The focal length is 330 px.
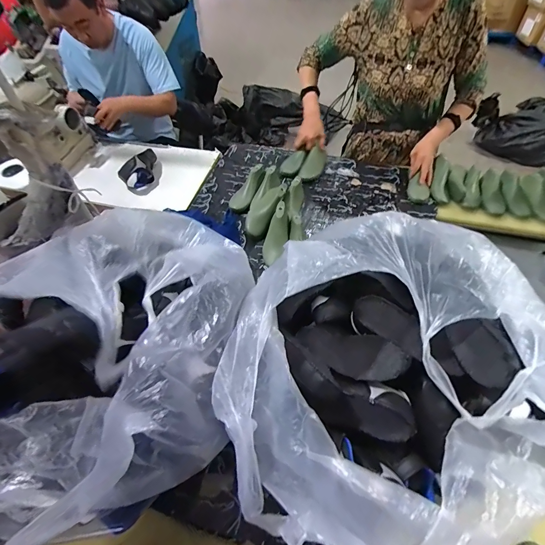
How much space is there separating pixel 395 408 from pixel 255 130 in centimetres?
246.7

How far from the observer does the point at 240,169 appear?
120.7cm

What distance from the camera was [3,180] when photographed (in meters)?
1.034

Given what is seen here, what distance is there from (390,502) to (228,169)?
110.0cm

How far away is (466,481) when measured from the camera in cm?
38.3

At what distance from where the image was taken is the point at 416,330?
0.499 meters

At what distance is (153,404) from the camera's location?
345 mm

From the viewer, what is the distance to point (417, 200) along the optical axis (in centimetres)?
109.3

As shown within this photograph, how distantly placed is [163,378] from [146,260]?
20.7 centimetres

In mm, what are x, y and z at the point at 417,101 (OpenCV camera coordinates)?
(468, -553, 1052)

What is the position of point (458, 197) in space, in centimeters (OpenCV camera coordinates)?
(60.7, -24.4, 106.4)

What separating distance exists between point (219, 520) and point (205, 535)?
3.1 cm

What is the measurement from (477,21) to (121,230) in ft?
3.749

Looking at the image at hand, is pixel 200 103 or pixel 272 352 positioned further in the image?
pixel 200 103

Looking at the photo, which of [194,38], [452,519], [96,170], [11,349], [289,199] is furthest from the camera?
[194,38]

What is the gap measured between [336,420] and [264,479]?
0.130m

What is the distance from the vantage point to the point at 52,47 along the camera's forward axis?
168.2cm

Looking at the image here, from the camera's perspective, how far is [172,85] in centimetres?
137.4

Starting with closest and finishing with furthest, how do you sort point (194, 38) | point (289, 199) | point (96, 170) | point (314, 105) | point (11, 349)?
point (11, 349) < point (289, 199) < point (314, 105) < point (96, 170) < point (194, 38)

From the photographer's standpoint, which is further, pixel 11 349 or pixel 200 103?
pixel 200 103

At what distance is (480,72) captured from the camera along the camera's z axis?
1017 mm

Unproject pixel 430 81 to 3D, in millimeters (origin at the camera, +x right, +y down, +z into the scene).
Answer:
(492, -595, 1012)

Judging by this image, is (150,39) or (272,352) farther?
(150,39)
